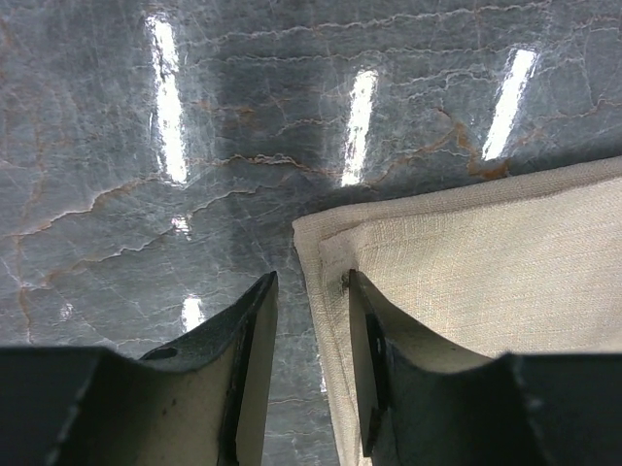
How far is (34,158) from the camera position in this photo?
12.1 centimetres

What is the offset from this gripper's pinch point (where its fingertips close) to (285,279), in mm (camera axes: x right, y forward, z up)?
(-12, 11, 0)

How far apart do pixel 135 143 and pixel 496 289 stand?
0.522 feet

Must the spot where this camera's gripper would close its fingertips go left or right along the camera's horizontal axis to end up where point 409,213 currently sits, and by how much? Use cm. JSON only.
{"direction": "right", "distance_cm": 3.8}

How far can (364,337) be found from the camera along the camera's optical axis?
0.322ft

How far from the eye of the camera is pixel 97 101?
4.51 inches

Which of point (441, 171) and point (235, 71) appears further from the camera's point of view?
point (441, 171)

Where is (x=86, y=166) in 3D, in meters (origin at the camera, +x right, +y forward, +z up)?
(-0.076, 0.124, 0.023)

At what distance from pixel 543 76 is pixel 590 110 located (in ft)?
0.085

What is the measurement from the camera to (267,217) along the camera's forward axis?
0.144 meters

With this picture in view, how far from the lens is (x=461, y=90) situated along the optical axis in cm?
12.8

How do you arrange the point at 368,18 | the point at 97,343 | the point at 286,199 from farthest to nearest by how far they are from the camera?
the point at 97,343 > the point at 286,199 > the point at 368,18

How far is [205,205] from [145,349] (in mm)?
80

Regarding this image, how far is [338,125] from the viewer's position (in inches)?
5.07

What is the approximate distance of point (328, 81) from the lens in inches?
4.75

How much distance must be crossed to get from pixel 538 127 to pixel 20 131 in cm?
17.5

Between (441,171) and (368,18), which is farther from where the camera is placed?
(441,171)

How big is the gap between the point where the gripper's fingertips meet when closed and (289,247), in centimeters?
1.7

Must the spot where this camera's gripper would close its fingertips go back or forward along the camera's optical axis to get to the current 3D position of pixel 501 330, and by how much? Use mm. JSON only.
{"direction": "forward", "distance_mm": 38}

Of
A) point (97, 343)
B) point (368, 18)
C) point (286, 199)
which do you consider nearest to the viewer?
point (368, 18)

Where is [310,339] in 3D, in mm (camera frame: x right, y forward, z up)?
(-3, 182, -50)

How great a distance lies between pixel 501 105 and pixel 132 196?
5.24 inches

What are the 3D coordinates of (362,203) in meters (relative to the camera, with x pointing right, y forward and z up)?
(0.018, 0.145, 0.012)

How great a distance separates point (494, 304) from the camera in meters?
0.178

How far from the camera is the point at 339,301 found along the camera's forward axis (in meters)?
0.166

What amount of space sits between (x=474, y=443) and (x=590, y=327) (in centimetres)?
19.4

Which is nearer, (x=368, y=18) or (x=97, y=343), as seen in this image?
(x=368, y=18)
